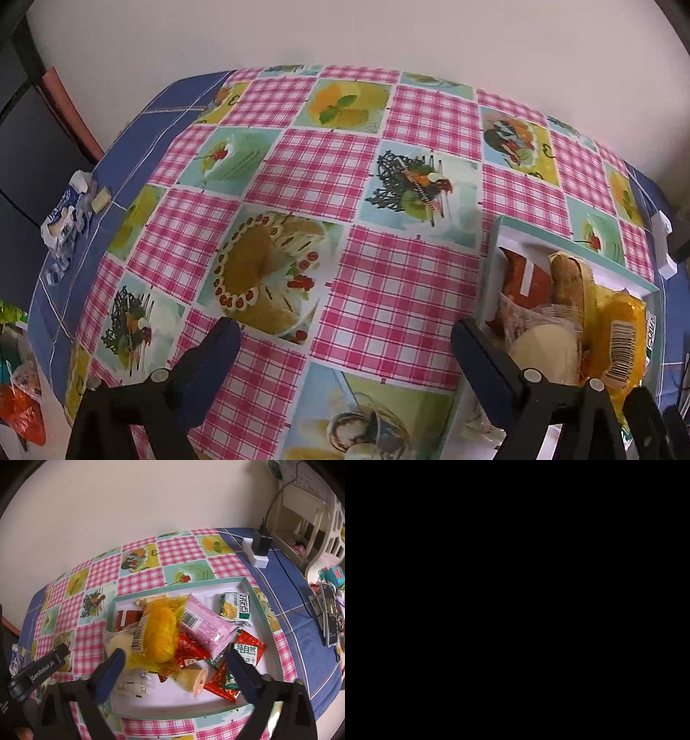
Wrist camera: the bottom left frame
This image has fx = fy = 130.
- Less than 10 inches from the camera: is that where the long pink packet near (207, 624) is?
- yes
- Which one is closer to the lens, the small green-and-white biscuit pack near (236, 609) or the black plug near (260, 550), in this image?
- the small green-and-white biscuit pack
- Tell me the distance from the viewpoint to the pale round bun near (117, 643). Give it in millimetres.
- 170 millimetres
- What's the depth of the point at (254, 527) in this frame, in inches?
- 16.4 inches
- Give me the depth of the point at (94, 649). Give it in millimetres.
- 242 millimetres
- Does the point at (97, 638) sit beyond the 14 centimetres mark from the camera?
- yes
